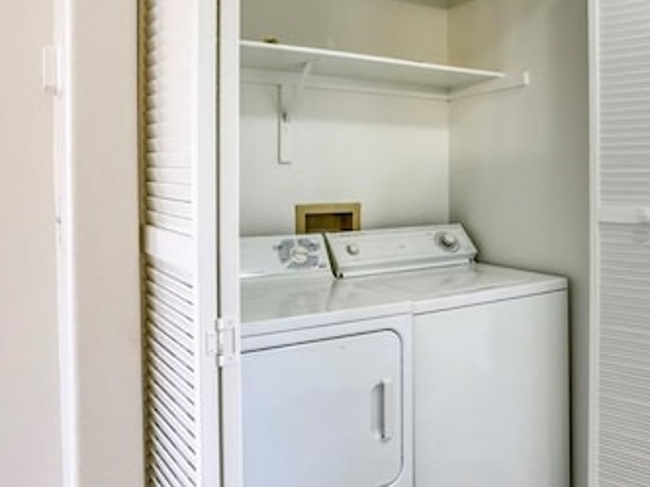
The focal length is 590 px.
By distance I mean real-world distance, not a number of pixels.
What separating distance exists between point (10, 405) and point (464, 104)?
213cm

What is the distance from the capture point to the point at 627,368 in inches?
79.5

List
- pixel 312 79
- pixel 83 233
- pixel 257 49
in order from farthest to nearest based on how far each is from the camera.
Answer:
pixel 312 79 → pixel 257 49 → pixel 83 233

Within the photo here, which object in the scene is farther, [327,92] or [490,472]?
[327,92]

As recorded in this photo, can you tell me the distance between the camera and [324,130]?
2541 mm

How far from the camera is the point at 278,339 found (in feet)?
5.42

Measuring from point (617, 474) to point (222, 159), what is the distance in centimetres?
188

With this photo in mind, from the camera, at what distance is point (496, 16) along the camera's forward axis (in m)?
2.52

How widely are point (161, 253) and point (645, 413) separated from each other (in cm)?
172

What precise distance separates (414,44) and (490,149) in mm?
660

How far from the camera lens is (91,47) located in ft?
3.79

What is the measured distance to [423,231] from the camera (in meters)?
2.59

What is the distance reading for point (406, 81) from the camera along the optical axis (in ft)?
8.52

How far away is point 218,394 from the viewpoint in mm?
1044

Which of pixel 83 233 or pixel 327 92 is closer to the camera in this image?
pixel 83 233

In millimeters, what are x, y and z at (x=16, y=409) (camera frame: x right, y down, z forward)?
(-651, 347, 1403)

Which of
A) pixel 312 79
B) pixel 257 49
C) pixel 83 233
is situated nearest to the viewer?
pixel 83 233

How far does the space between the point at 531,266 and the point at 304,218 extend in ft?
3.23

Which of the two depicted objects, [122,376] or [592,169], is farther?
[592,169]

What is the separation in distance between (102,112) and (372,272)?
1.41m

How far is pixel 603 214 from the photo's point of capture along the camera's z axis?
201 centimetres

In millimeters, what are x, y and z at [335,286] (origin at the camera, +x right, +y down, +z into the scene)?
(47, 149, 2181)

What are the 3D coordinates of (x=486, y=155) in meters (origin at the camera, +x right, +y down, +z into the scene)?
(0.74, -0.41, 2.61)
